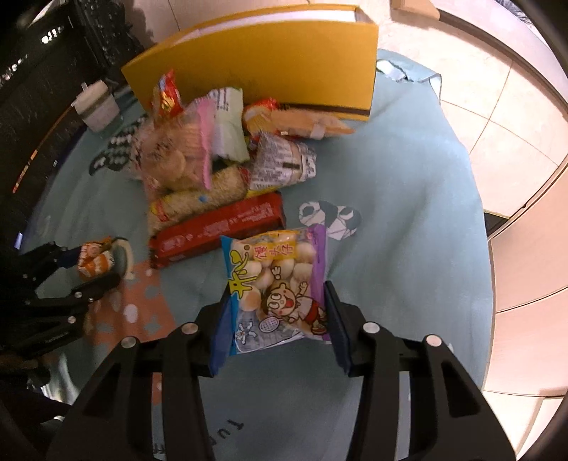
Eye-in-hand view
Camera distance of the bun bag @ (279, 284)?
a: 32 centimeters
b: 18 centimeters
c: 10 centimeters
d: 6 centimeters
c
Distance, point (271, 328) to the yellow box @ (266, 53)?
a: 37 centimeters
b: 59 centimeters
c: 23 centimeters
c
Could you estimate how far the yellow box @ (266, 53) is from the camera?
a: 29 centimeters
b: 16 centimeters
b
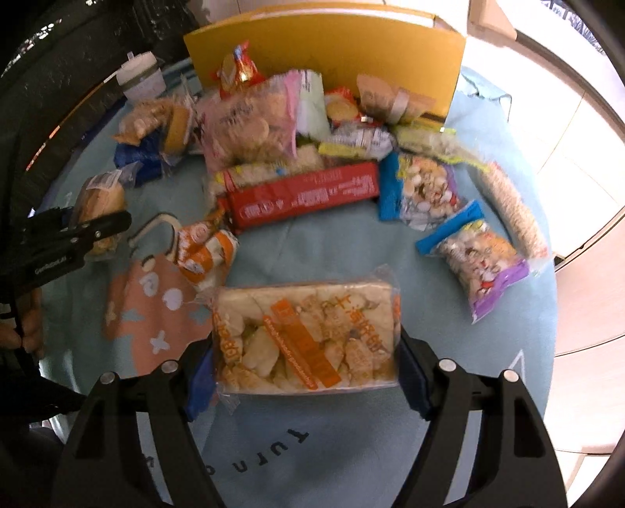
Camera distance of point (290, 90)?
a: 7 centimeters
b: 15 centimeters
b
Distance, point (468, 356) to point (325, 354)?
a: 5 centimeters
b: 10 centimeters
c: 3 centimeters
b
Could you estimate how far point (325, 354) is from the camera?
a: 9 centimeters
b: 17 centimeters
a
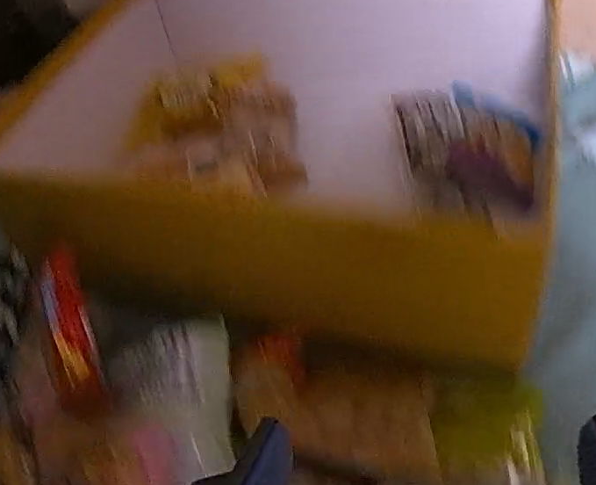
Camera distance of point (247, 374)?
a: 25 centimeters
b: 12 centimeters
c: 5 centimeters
a
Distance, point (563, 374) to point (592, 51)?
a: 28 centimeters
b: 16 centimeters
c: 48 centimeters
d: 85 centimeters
a
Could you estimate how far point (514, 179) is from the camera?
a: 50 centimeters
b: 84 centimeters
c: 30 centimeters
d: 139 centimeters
c
